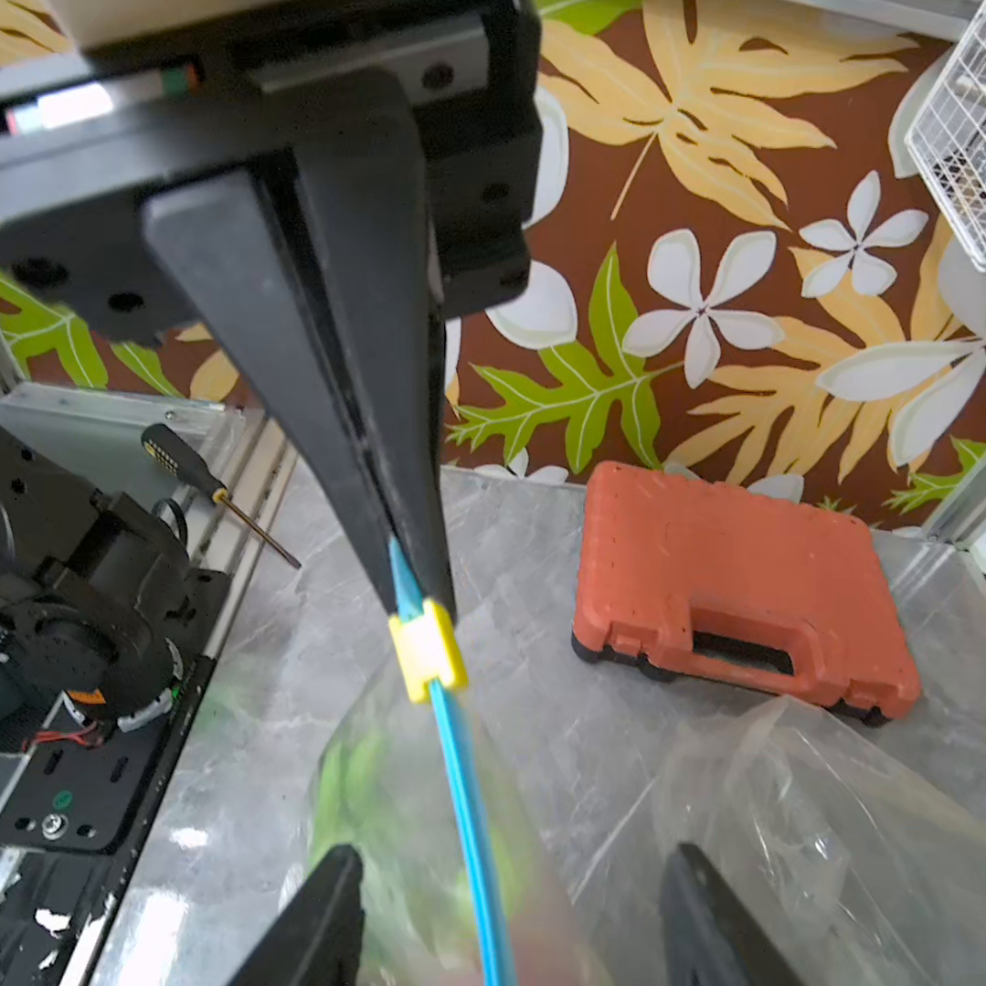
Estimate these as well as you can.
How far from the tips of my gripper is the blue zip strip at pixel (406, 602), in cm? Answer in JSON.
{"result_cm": 4.4}

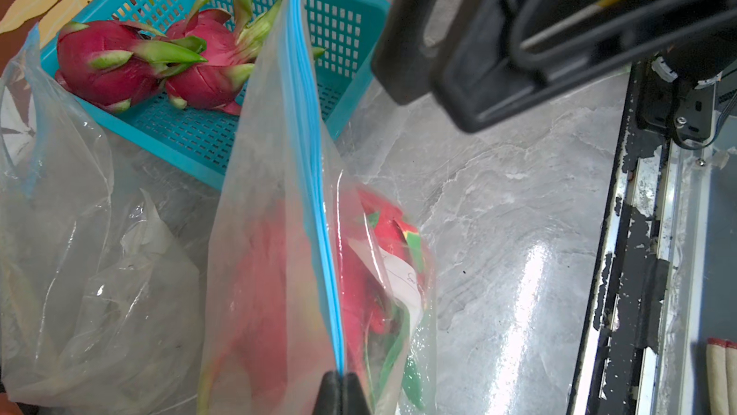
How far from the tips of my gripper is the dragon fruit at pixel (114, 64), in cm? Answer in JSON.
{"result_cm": 36.5}

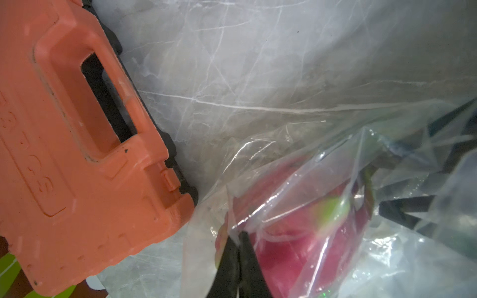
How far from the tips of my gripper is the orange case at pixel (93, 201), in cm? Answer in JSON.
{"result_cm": 14.0}

